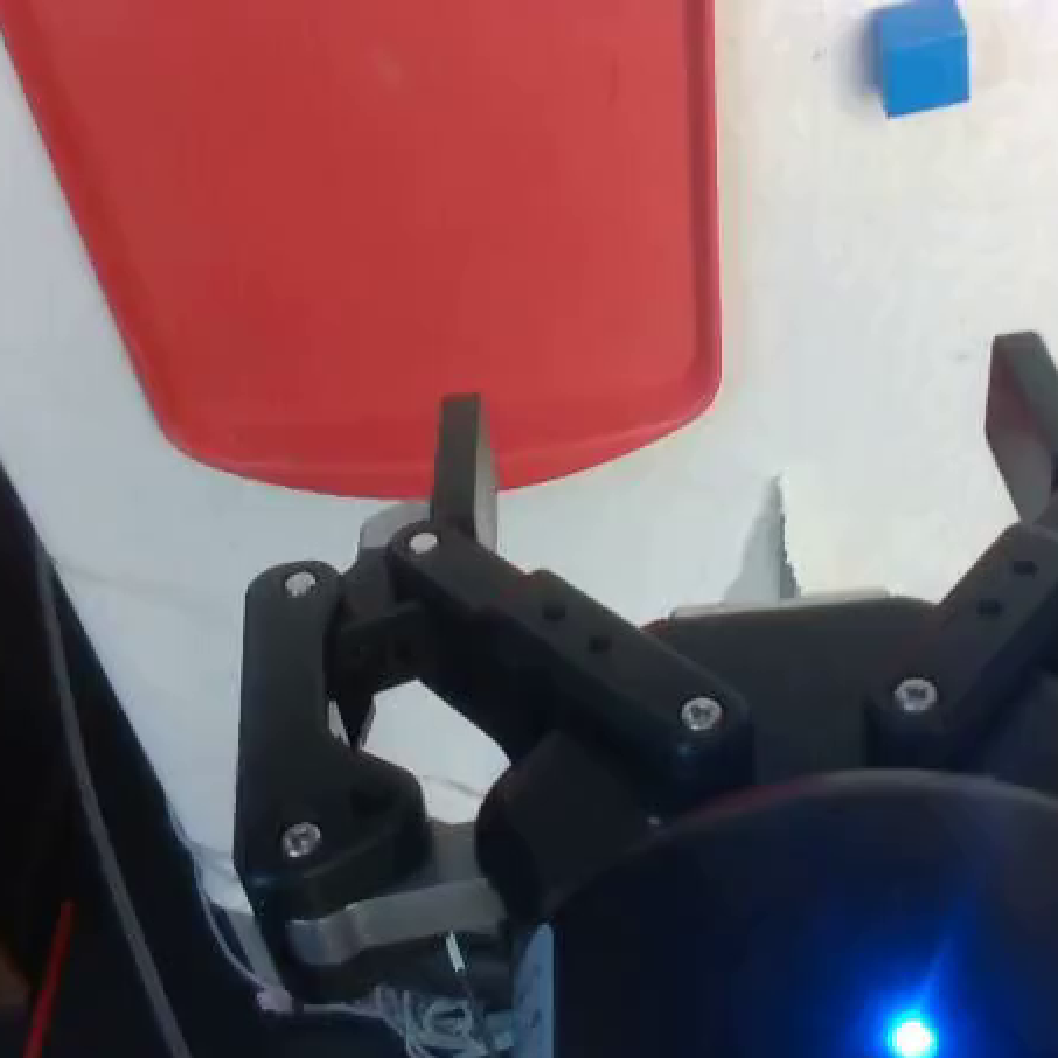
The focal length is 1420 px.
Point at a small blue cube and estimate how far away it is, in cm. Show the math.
Pixel: (919, 80)
Endpoints: (876, 61), (967, 52)
Apparent span = sqrt((967 - 876)^2 + (61 - 52)^2) = 91 px
Actual span ≈ 3.1 cm
Distance from the camera = focal length * actual span / apparent span = 1420 * 3.1 / 91 = 48.4 cm
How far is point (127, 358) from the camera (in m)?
0.648
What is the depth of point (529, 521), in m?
0.712
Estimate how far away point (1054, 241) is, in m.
0.590
